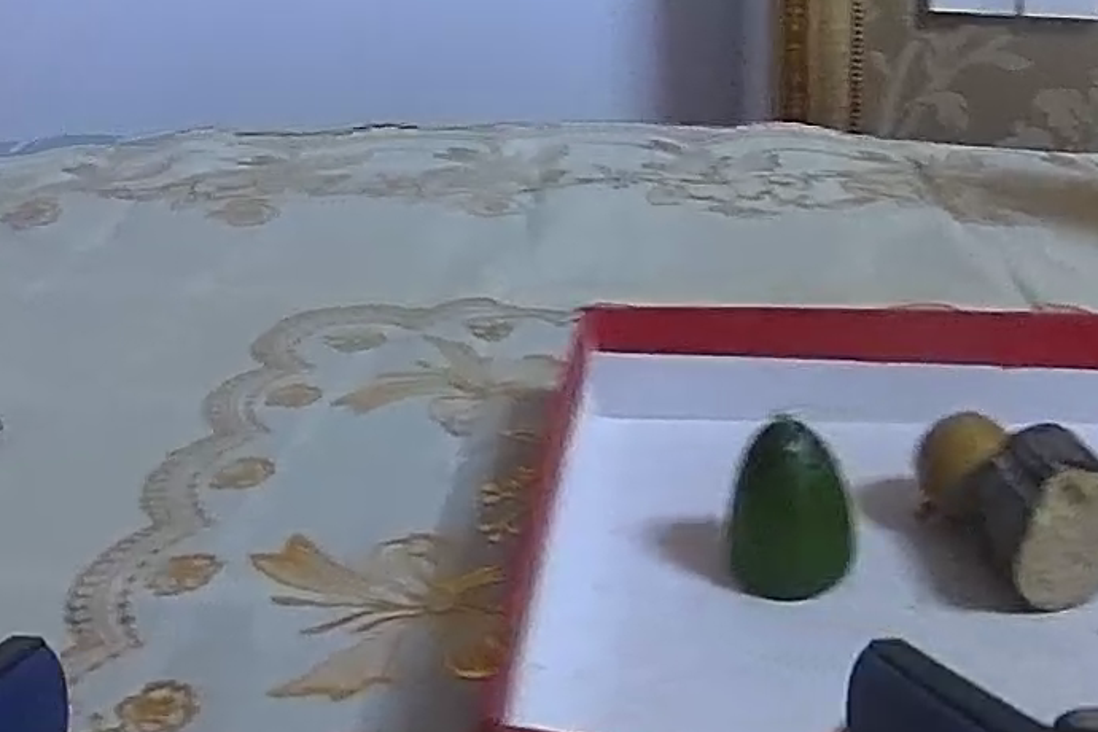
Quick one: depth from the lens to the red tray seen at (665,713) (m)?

Estimated at 0.230 m.

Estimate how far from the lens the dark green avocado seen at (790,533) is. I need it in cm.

I'd estimate 25.6 cm.

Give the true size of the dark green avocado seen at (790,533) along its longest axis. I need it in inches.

Roughly 1.6 in at its longest.

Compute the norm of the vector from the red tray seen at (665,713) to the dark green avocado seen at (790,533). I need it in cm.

Approximately 5.3 cm.

